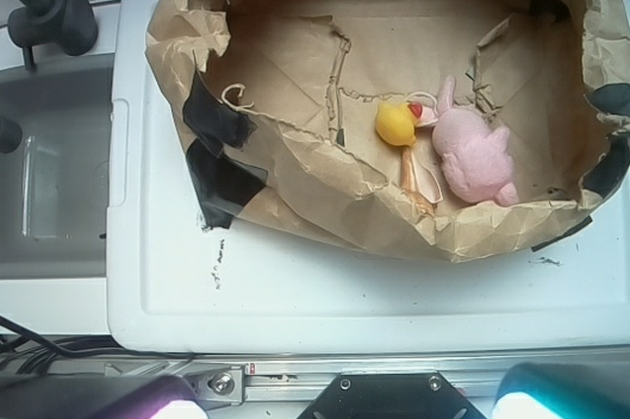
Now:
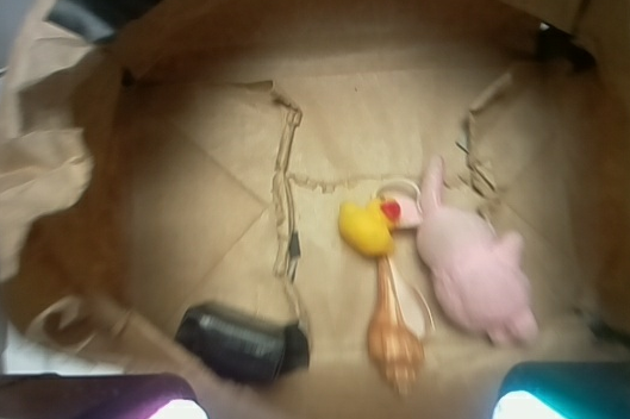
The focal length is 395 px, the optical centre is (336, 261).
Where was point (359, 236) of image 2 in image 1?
[391, 125]
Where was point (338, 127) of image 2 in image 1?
[378, 55]
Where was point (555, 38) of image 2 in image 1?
out of view
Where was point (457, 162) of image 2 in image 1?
[466, 87]
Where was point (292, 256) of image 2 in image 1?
[338, 146]
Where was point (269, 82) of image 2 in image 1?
[330, 17]
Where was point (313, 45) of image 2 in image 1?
out of view
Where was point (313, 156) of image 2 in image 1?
[358, 75]
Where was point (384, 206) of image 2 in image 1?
[410, 105]
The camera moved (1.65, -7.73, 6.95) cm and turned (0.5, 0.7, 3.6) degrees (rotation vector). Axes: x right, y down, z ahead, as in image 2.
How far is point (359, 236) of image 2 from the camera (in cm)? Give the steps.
Match in image 1: (391, 125)
Lens distortion: small
With the camera's turn undone = (391, 125) rotated by (-0.5, -0.7, -3.6) degrees = (377, 126)
Disparity in y = 126 - 236 = -110 px
Pixels from centre = 126 - 261 = -135 px
Depth = (focal length * move down - pixels from centre * move ahead) / disparity = (395 * (-7.73) - (-135) * 6.95) / (-110) = (-3053.35 - (-938.25)) / (-110) = -2115.1 / (-110) = 19.2 cm
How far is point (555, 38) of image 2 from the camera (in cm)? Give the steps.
Match in image 1: out of view, so can't triangulate
Estimated depth: about 19.7 cm
